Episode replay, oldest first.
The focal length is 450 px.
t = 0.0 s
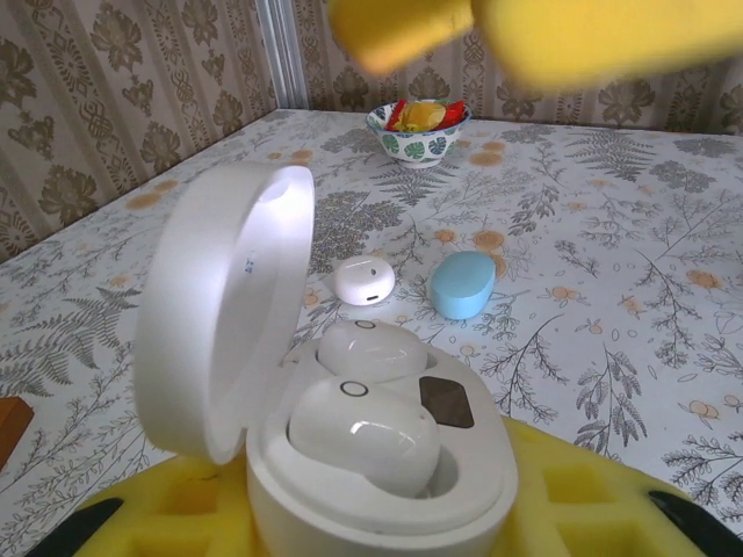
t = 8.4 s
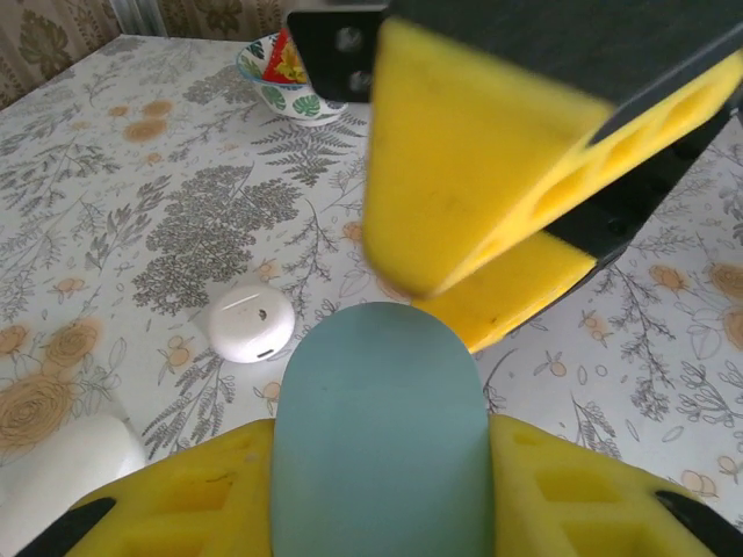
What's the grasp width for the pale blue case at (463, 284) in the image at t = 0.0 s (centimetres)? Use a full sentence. The span of the pale blue case at (463, 284) in the image at t = 0.0 s from edge to edge is 4.7 cm.
